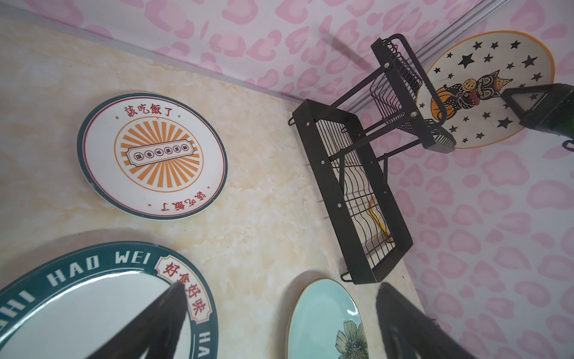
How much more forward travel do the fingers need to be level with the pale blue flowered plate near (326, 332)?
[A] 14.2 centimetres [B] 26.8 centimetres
[A] 14.2 centimetres
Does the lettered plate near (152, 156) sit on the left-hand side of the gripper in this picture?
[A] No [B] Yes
[B] Yes
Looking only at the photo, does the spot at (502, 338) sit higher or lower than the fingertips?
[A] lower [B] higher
[A] lower
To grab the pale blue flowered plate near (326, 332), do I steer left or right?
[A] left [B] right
[B] right
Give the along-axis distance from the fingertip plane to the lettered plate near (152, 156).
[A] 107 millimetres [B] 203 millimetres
[B] 203 millimetres
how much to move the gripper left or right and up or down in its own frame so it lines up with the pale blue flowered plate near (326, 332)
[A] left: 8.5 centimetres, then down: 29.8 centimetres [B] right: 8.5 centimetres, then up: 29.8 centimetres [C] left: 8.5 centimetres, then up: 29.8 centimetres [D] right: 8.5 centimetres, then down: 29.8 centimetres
[D] right: 8.5 centimetres, then down: 29.8 centimetres
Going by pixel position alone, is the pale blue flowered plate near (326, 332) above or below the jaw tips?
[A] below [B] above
[A] below
